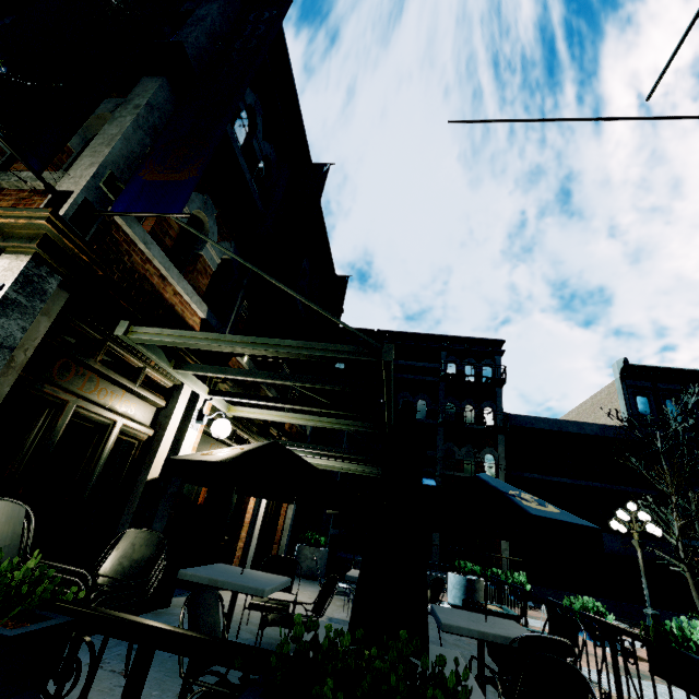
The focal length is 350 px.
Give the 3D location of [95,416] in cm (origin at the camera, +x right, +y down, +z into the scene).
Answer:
(-294, 78, 405)

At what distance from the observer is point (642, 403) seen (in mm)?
21406

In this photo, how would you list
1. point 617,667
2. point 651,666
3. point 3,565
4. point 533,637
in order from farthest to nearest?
point 617,667 > point 651,666 > point 533,637 > point 3,565

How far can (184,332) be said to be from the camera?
377cm

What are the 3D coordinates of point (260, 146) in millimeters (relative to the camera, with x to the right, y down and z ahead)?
(-1783, -4058, 7000)

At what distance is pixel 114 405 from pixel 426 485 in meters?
13.9

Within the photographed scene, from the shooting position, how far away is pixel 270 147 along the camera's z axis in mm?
7488

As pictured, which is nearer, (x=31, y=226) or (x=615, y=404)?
(x=31, y=226)

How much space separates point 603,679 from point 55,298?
9.64 meters

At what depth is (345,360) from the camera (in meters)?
3.51

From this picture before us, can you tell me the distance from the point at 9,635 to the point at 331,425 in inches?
183

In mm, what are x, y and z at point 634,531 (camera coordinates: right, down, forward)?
(8751, 5593, 10750)

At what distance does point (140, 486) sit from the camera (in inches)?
185

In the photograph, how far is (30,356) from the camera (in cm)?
312

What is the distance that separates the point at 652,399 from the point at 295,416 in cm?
2495

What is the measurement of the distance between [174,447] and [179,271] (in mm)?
2621

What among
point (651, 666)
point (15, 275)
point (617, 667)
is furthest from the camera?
point (617, 667)

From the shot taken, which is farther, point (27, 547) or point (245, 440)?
point (245, 440)

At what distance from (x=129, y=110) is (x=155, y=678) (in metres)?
5.89

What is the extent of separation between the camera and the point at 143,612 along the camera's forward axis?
5090mm

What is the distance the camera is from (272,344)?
3.60m

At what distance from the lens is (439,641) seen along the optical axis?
642cm

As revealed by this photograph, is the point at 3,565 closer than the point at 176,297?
Yes
